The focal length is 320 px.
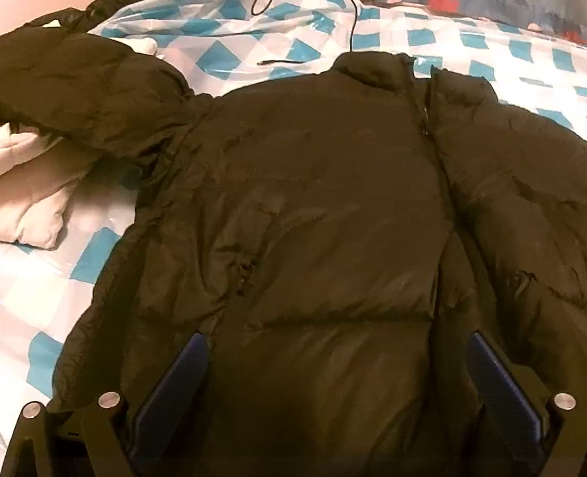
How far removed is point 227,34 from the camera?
418 millimetres

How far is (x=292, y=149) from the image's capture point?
26.2cm

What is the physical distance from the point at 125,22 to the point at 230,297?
42.9 cm

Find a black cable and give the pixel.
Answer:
[355, 19]

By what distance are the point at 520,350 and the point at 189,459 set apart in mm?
172

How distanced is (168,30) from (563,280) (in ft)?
1.736

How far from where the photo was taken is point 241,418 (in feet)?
0.459

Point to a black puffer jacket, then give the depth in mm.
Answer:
[337,217], 200 mm

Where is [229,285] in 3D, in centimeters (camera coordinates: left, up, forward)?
(4.0, -2.9, 19.7)

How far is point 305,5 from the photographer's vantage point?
478 millimetres

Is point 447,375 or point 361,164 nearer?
point 447,375

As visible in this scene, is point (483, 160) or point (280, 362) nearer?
point (280, 362)

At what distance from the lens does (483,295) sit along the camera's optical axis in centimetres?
14.4

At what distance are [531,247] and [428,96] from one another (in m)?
0.315

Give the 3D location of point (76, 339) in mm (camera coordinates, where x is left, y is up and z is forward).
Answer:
(129, -57, 150)

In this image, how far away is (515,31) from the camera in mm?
479

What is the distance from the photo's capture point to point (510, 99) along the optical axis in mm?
396

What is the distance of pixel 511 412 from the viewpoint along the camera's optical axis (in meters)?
0.062
